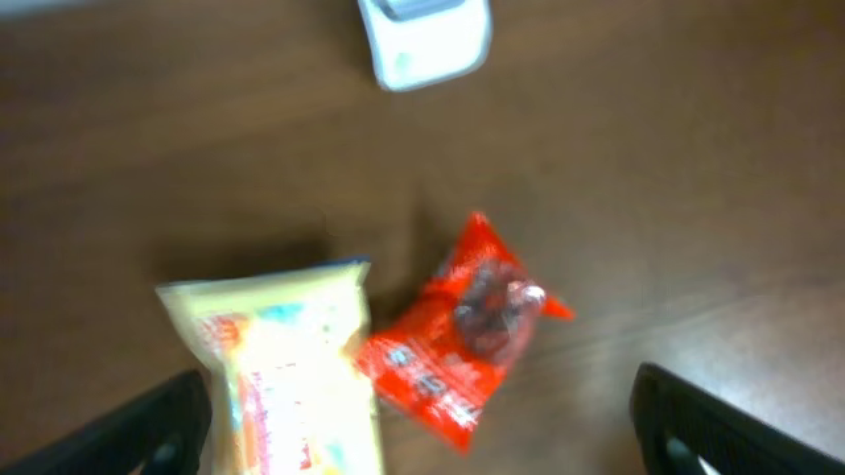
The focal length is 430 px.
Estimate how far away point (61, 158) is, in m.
0.34
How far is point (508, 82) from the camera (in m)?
0.37
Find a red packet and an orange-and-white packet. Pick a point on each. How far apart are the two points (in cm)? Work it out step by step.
Red packet: at (436, 362), depth ≈ 31.0 cm
Orange-and-white packet: at (268, 327), depth ≈ 29.1 cm
Gap across the image ≈ 11.8 cm
Depth gap = 31.0 - 29.1 = 1.9 cm
Straight-line distance = sqrt(gap across the image^2 + depth gap^2) = sqrt(11.8^2 + 1.9^2) = 12.0 cm
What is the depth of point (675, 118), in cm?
38.3
